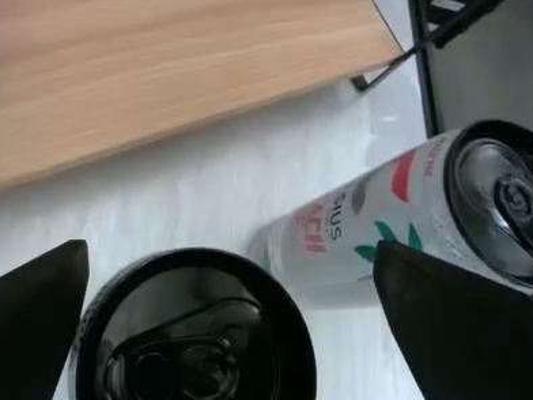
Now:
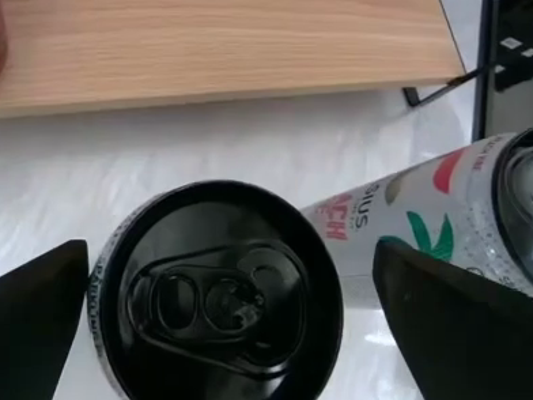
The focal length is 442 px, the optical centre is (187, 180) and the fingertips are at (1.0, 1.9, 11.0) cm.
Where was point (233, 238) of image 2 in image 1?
[199, 302]
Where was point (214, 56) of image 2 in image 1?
[163, 92]
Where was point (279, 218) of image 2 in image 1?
[242, 272]
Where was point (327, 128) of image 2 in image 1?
[287, 130]
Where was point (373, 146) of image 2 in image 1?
[334, 137]
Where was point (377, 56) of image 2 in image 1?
[318, 55]
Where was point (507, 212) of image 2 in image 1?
[463, 210]
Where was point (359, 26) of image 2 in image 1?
[295, 30]
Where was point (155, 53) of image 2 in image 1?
[105, 103]
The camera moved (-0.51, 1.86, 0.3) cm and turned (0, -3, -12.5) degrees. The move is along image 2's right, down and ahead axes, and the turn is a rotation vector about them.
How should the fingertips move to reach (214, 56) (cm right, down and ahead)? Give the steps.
In image 1: (163, 92)
Lens distortion: small
Corrected for the turn = (163, 92) rotated by (0, 3, 12.5) degrees = (206, 91)
Parallax in y = 91 - 56 = 35 px
Pixels from centre = 91 - 180 = -89 px
Depth = (focal length · move down - pixels from centre · move ahead) / parallax = (442 · 1.86 - (-89) · 0.3) / 35 = (822.12 - (-26.7)) / 35 = 848.82 / 35 = 24.3 cm
Right of the camera = (x - centre x) · depth / focal length = (214 - 187) · 24.3 / 442 = 1.5 cm
Down from the camera = (y - centre y) · depth / focal length = (56 - 180) · 24.3 / 442 = -6.8 cm
From the fingertips = (right, down, depth) - fingertips = (1.5, -6.8, 24.3) - (1.0, 1.9, 11.0) = (0.5, -8.7, 13.3) cm
Between the fingers? no
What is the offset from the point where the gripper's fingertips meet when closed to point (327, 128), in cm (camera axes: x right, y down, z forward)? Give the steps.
In image 1: (287, 130)
Lens distortion: small
Corrected for the turn = (287, 130) rotated by (0, 3, 12.5) degrees = (320, 155)
Parallax in y = 155 - 128 = 27 px
Pixels from centre = 155 - 180 = -25 px
Depth = (focal length · move down - pixels from centre · move ahead) / parallax = (442 · 1.86 - (-25) · 0.3) / 27 = (822.12 - (-7.5)) / 27 = 829.62 / 27 = 30.7 cm
Right of the camera = (x - centre x) · depth / focal length = (327 - 187) · 30.7 / 442 = 9.7 cm
Down from the camera = (y - centre y) · depth / focal length = (128 - 180) · 30.7 / 442 = -3.6 cm
From the fingertips = (right, down, depth) - fingertips = (9.7, -3.6, 30.7) - (1.0, 1.9, 11.0) = (8.7, -5.5, 19.7) cm
Between the fingers? no
